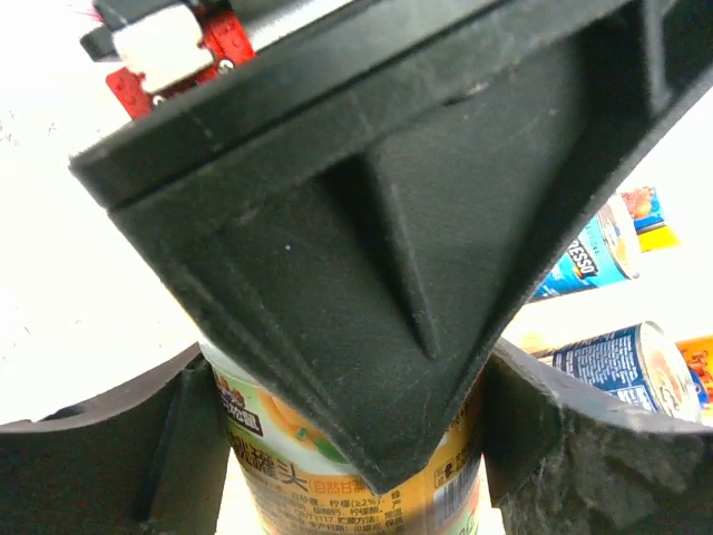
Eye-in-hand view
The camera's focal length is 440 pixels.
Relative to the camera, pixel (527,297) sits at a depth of 74 millimetres.
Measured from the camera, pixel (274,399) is 91 millimetres away.
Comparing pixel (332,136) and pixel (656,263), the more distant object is pixel (656,263).
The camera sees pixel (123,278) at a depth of 471 millimetres.
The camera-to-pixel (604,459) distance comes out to 62 millimetres.
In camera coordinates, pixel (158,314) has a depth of 477 millimetres.
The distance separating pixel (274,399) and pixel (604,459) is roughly 61 millimetres.
